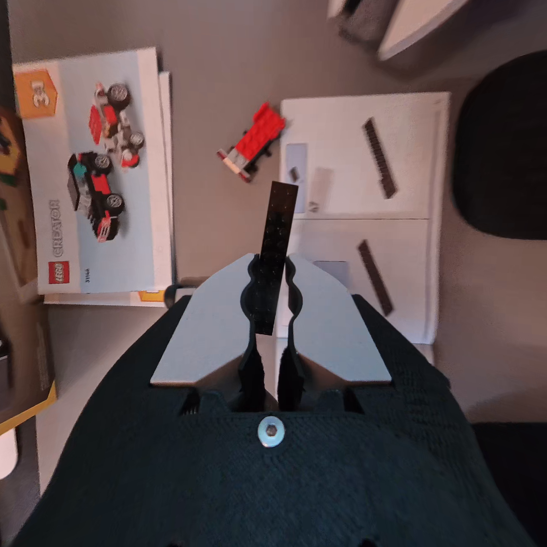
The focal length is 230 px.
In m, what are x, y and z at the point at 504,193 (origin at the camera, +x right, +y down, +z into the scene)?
(0.161, -0.056, 0.159)

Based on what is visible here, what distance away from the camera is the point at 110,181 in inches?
7.91

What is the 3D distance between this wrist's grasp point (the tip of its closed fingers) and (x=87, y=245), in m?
0.178

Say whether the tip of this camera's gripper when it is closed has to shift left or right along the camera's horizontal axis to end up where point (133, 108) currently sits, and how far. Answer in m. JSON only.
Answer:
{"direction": "left", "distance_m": 0.117}

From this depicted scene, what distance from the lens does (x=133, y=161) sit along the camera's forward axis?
0.198 meters

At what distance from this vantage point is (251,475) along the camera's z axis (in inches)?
1.70

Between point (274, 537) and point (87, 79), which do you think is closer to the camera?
point (274, 537)

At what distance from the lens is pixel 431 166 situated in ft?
0.587

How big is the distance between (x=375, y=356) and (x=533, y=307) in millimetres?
205

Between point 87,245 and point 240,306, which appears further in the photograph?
point 87,245

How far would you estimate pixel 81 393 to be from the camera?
0.720 ft

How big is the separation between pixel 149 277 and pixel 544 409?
0.344m

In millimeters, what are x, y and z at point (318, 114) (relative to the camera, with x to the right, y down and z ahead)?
(36, -128, 184)

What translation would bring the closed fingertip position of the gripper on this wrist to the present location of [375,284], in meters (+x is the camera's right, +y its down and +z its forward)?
(0.085, 0.019, 0.045)

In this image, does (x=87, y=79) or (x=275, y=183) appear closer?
(x=275, y=183)

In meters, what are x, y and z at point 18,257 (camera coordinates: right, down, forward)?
(-0.217, -0.013, 0.195)

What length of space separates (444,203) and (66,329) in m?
0.348

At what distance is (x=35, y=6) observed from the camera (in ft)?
0.647

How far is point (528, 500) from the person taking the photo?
0.558 feet

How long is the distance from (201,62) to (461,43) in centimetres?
20.0

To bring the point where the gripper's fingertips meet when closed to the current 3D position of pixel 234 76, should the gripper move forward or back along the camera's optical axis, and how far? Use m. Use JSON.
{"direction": "forward", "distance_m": 0.044}

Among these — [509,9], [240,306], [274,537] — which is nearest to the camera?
[274,537]

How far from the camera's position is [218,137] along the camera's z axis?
0.631 ft

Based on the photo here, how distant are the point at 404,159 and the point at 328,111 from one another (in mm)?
71

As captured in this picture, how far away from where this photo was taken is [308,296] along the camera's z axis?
9.4 centimetres

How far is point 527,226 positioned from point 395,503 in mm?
213

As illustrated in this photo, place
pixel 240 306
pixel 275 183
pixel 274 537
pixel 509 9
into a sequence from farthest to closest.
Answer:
pixel 509 9, pixel 275 183, pixel 240 306, pixel 274 537
